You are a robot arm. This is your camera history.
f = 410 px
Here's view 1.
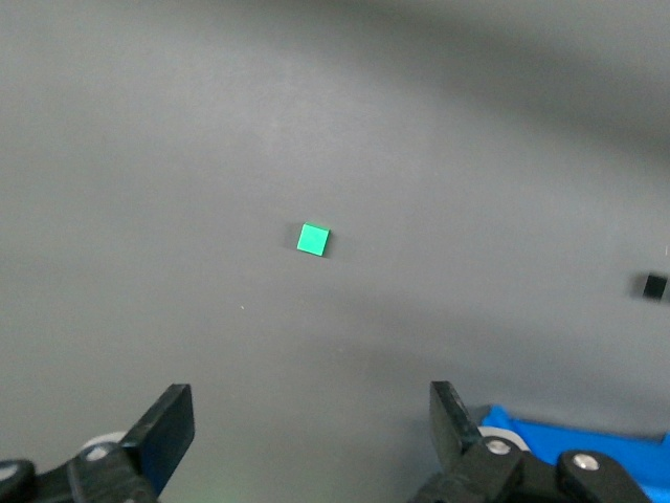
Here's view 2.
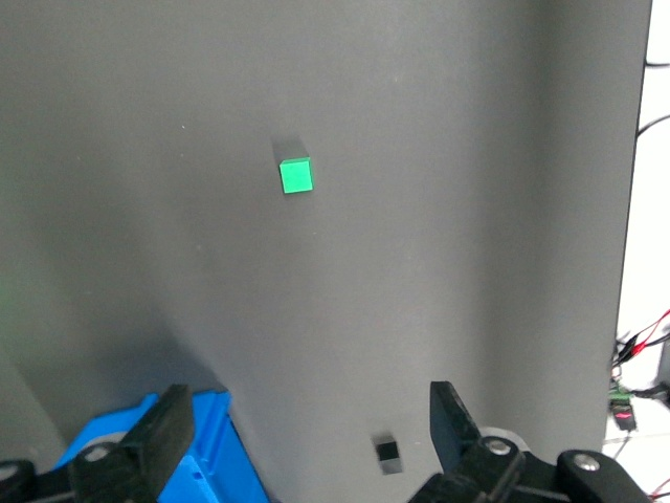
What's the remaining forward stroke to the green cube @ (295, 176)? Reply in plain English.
Close to 35.0 centimetres.
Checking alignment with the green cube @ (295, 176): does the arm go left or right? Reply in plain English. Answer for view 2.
Left, I think.
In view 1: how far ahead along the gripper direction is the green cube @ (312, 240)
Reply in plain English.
That'd be 41.3 centimetres.
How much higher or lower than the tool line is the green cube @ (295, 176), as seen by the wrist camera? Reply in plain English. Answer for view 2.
13.0 centimetres up relative to the gripper axis.
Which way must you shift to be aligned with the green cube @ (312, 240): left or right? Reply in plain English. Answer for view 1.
Hmm, left.
